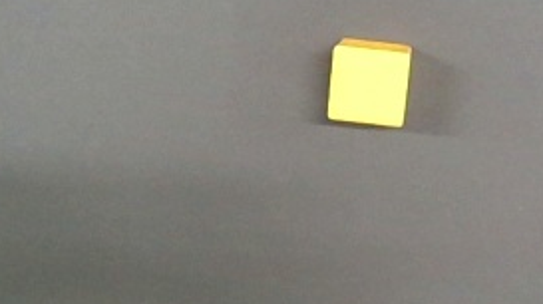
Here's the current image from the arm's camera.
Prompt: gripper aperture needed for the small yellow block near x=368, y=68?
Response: Approximately 5.2 cm.

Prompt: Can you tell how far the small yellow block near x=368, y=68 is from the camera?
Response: Approximately 50.5 cm.

